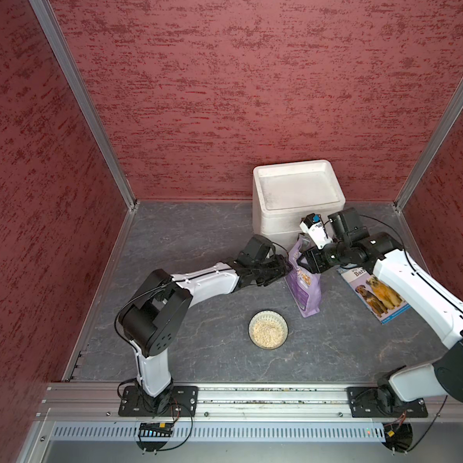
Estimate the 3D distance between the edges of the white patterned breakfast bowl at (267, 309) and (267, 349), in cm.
11.3
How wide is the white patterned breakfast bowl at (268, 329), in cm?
12.2
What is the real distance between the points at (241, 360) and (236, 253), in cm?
37.8
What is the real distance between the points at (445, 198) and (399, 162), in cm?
22.0
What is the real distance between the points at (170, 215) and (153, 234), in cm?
11.3
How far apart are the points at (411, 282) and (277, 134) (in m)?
0.690
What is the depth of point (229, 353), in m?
0.837
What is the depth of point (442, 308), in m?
0.459
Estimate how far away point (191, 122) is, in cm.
98.2
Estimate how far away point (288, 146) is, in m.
1.052
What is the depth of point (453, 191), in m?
0.949
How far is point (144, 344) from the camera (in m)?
0.479
